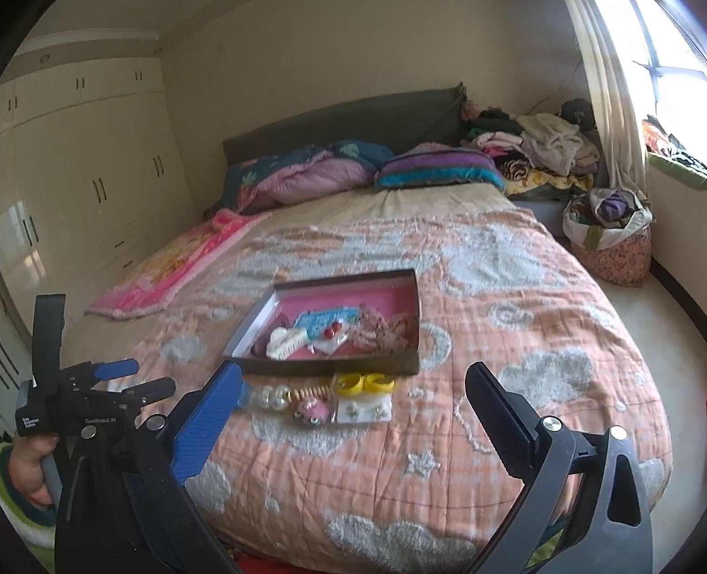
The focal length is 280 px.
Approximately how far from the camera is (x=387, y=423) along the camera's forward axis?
0.29 m

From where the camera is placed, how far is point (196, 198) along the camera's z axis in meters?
2.68

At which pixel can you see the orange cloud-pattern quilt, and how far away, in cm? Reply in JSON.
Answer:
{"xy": [491, 353], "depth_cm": 33.7}

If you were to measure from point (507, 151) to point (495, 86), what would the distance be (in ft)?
2.86

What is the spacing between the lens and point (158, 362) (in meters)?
0.46

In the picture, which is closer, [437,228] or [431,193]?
[437,228]

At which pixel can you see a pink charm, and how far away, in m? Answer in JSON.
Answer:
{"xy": [311, 412], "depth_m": 0.305}

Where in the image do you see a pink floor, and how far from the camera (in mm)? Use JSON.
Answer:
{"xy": [284, 303], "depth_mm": 568}

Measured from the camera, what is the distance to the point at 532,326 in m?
0.35

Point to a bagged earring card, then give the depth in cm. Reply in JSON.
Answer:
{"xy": [365, 412], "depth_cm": 30.4}

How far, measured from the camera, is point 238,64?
187.0 centimetres

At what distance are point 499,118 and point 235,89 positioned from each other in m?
2.36

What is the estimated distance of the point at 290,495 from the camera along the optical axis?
236mm

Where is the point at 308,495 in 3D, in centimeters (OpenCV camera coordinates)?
(-4.9, 22.4, 23.3)

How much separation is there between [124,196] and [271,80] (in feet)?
5.67

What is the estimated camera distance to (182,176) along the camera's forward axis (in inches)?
97.61

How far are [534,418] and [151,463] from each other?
11.4cm

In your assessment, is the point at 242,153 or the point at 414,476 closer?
the point at 414,476

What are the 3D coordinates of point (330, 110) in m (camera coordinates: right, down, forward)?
(-0.188, -1.455, 1.948)

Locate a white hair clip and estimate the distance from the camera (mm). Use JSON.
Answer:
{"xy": [286, 342], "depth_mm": 412}

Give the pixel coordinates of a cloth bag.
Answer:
(608, 236)

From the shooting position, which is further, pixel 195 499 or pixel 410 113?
pixel 410 113

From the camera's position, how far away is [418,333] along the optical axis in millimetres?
356
